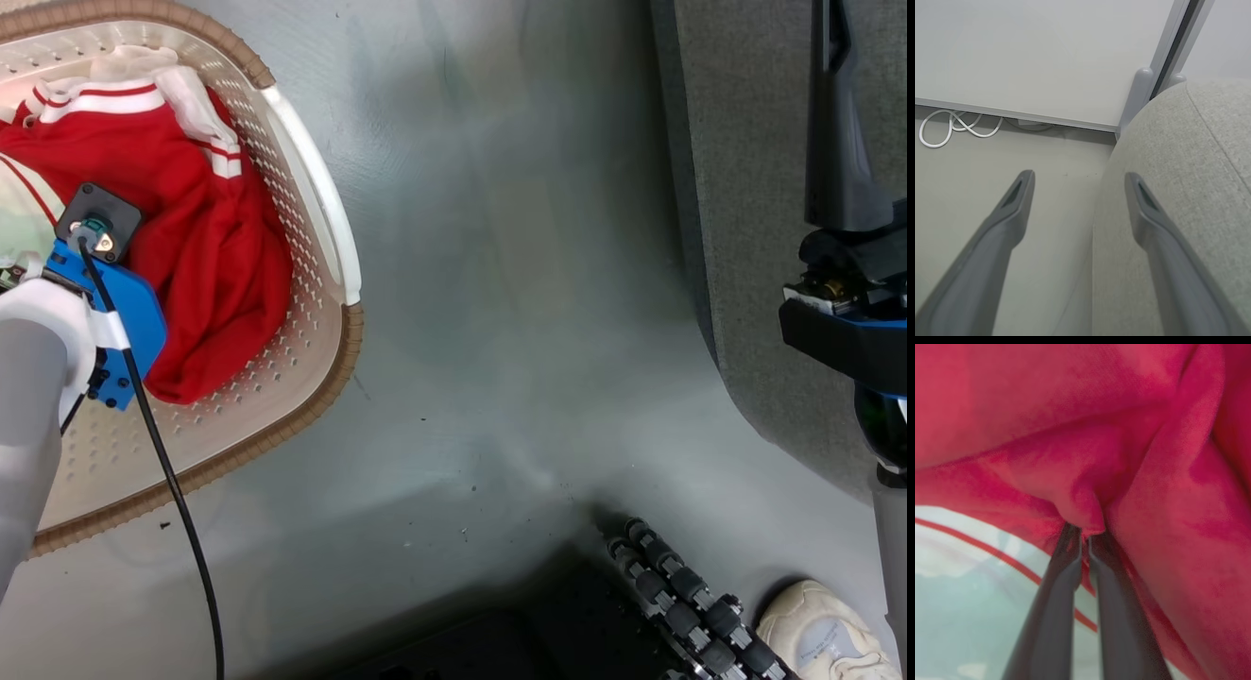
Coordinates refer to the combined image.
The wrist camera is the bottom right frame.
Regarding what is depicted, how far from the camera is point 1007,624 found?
0.389 feet

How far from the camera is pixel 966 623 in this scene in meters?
0.12

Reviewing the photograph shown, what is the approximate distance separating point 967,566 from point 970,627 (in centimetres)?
3.3

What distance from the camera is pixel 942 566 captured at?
4.33 inches

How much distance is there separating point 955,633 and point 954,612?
1.2 centimetres

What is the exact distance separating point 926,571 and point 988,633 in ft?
0.14

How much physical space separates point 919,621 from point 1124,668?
0.11 m

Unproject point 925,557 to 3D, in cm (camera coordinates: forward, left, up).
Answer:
(10.7, 7.3, -2.1)

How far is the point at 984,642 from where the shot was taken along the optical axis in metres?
0.12

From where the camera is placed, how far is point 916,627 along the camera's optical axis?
0.12m

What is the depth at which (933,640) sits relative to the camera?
117mm

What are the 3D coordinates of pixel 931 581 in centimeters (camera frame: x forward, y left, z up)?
(11.1, 7.3, -3.4)

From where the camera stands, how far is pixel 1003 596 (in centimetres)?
11.6

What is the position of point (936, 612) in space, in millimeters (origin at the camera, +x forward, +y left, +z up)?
(114, 72, -50)

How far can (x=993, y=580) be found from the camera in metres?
0.11

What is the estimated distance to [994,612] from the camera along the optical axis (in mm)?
117

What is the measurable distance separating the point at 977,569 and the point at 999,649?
0.148ft
